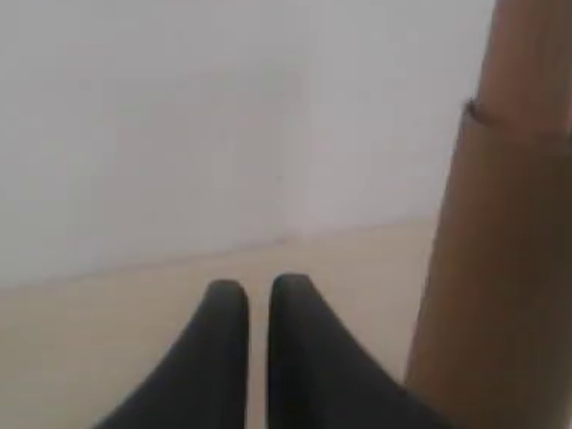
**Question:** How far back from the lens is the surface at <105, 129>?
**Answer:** about 0.569 meters

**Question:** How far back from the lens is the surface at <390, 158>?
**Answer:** about 0.714 meters

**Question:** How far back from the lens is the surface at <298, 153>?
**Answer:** about 0.662 meters

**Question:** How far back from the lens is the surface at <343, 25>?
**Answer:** about 0.624 meters

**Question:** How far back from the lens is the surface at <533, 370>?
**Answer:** about 0.212 meters

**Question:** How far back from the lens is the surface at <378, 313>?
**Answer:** about 0.612 meters

